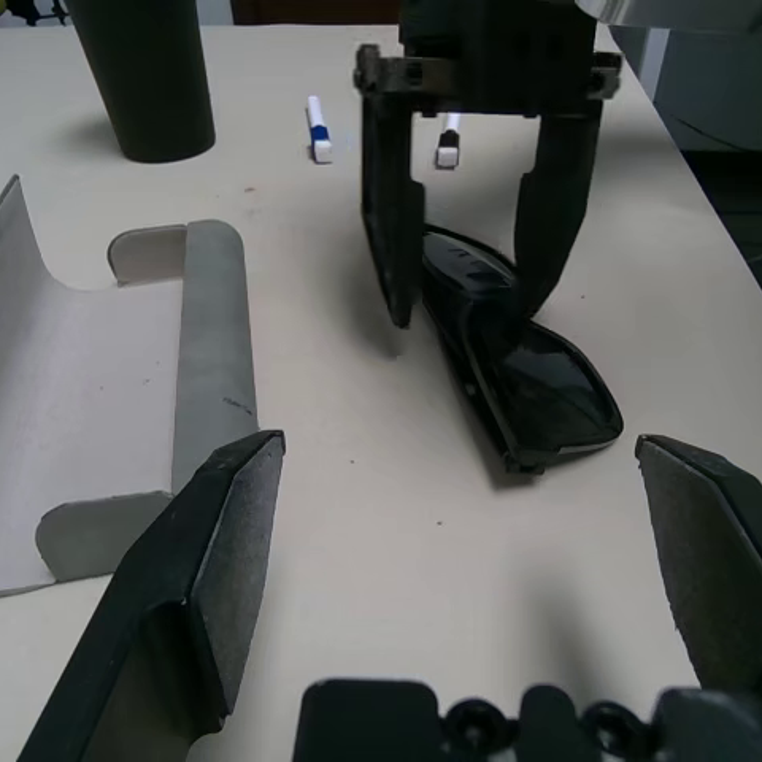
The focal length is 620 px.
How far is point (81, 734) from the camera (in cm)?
6.0
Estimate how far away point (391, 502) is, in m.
0.180
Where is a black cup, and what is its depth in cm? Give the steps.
Pixel: (140, 43)
Endpoints: (97, 84), (204, 68)
Span in the image = sqrt((204 - 97)**2 + (84 - 68)**2) = 108 px
Real span ~ 6.1 cm
Depth = focal length * real span / span in the image = 620 * 6.1 / 108 = 35.0 cm
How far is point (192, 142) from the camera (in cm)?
38.3
